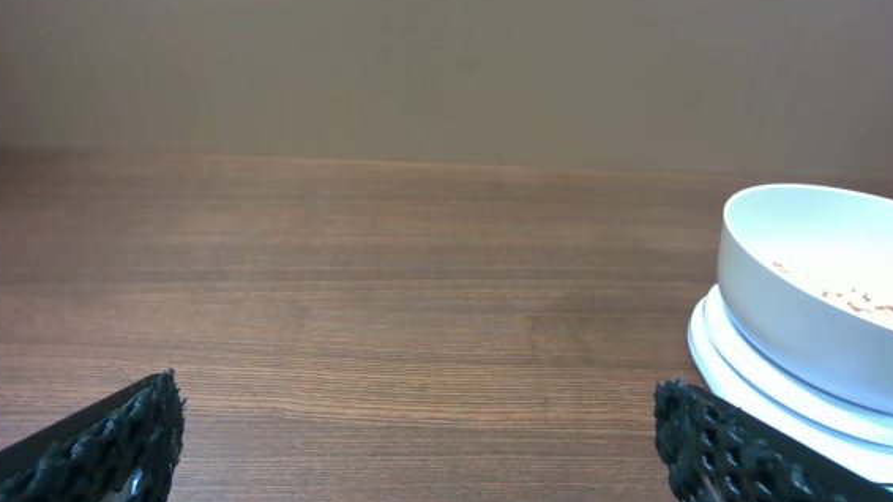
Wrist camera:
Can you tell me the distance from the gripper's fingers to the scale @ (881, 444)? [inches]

Something like 11.5in.

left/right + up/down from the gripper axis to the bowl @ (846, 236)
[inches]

Move the gripper 11.2in to the right and 3.5in down.

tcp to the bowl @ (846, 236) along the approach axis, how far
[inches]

The bowl @ (846, 236) is 9.5in ahead.

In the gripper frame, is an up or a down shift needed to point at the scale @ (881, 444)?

It's down.

